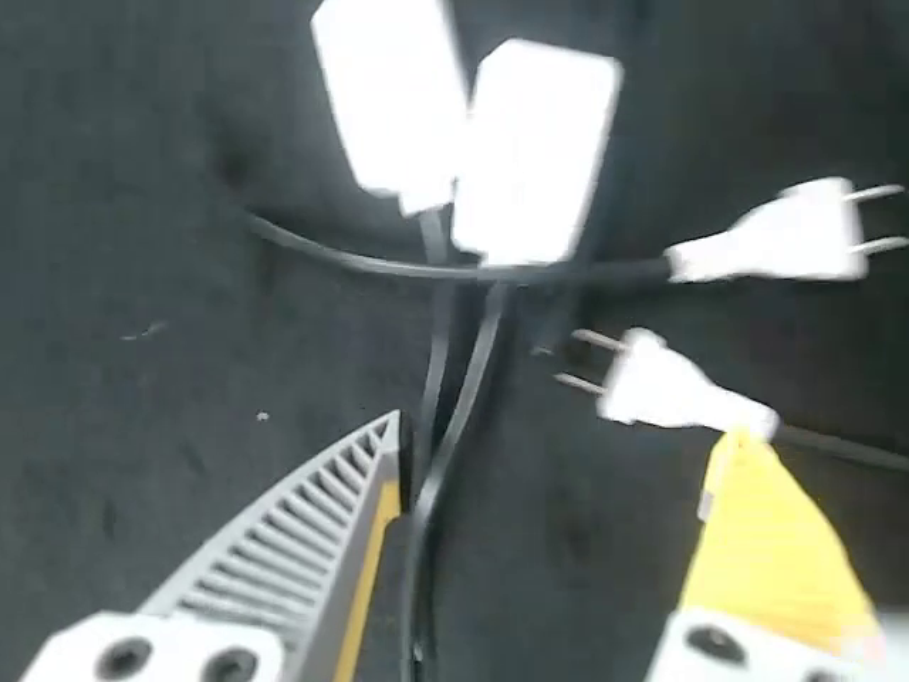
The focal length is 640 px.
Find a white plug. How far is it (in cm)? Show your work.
Pixel: (803, 235)
Opposite edges: (785, 190), (787, 278)
Size in the image = √((787 − 785)² + (278 − 190)²) = 88 px
Real size ≈ 2.3 cm
Distance = focal length × real size / size in the image = 640 × 2.3 / 88 = 16.7 cm
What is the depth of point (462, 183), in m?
0.162
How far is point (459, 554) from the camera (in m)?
0.190
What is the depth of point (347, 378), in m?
0.191
